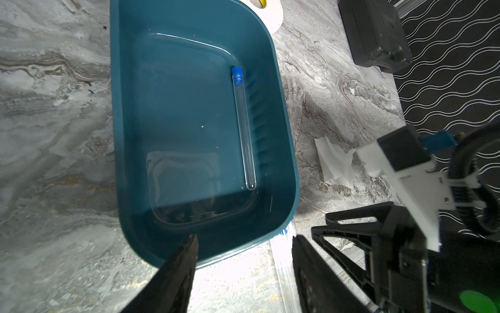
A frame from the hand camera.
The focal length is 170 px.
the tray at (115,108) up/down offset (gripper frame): 6 centimeters up
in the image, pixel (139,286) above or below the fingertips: below
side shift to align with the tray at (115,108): 9 centimeters to the left
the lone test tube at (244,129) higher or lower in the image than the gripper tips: higher
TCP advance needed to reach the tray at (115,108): 6 centimeters
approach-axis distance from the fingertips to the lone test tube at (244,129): 17 centimeters
